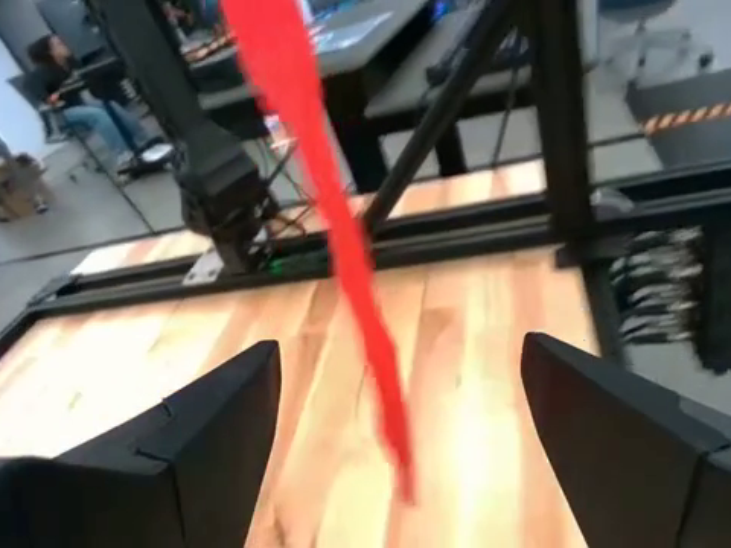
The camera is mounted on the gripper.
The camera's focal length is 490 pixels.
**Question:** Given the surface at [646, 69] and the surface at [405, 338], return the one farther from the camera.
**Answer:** the surface at [646, 69]

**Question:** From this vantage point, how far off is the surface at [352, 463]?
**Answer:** 35.1 centimetres

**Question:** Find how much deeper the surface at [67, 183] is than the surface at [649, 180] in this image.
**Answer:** 445.8 centimetres

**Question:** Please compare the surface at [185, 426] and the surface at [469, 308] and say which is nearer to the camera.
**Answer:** the surface at [185, 426]

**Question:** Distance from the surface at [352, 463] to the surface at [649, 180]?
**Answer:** 38.4 centimetres

